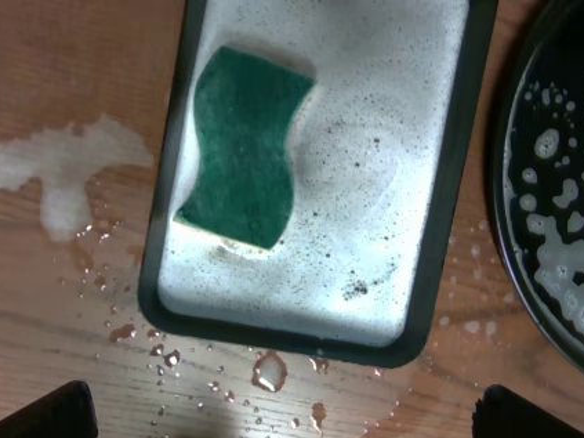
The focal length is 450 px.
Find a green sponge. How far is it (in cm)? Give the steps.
Position in the image: (249, 145)
Endpoints: (228, 237), (259, 57)
Size in pixels = √((259 - 228)² + (237 - 57)²) = 183 px
Real size ≈ 11.2 cm
Depth = focal length × real size / size in pixels = 450 × 11.2 / 183 = 27.5 cm
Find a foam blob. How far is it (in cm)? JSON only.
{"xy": [62, 165], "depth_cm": 30.3}
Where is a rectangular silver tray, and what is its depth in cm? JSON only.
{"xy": [394, 207], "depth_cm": 31.1}
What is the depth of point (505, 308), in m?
0.335
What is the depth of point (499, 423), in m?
0.086
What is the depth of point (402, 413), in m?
0.337
